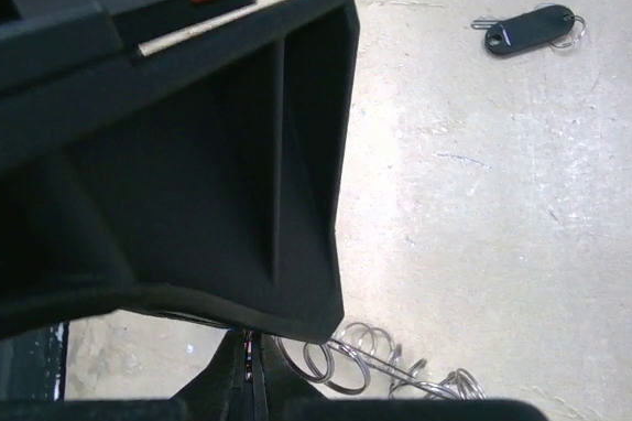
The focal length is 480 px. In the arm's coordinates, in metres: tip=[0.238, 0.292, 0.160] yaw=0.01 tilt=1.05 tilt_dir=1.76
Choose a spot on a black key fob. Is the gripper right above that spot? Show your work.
Black key fob: pixel (526, 31)
Going straight down, the gripper lands at: (249, 325)
Gap right in the picture ≈ 0.128 m
Gap up in the picture ≈ 0.177 m
Picture right, in the arm's axes = (cos(yaw), sin(yaw)) = (cos(0.01), sin(0.01)) = (1.000, 0.010)
Picture up, in the arm's axes = (-sin(yaw), cos(yaw)) = (-0.010, 1.000)
Move = gap right × picture right + gap up × picture up = 0.128 × (1.000, 0.010) + 0.177 × (-0.010, 1.000) = (0.126, 0.178) m
Target = tip + move = (0.238, 0.292) + (0.126, 0.178) = (0.364, 0.470) m
Length of the move = √(0.126² + 0.178²) = 0.218 m
Lined up (within 0.02 m)? 0.218 ≥ 0.02, so no
